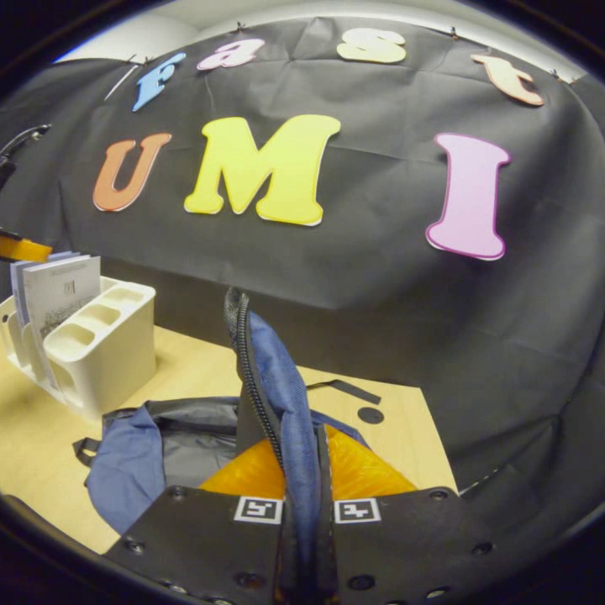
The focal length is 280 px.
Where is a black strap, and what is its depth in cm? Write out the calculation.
Pixel: (334, 383)
Edge pixels: (316, 383), (380, 397)
Span in pixels = sqrt((380 - 316)^2 + (397 - 383)^2) = 66 px
Physical span: about 14.7 cm
Depth = focal length * physical span / span in pixels = 280 * 14.7 / 66 = 62.4 cm
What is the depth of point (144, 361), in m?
0.453
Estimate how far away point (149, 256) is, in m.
0.628
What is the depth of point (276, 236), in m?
0.544
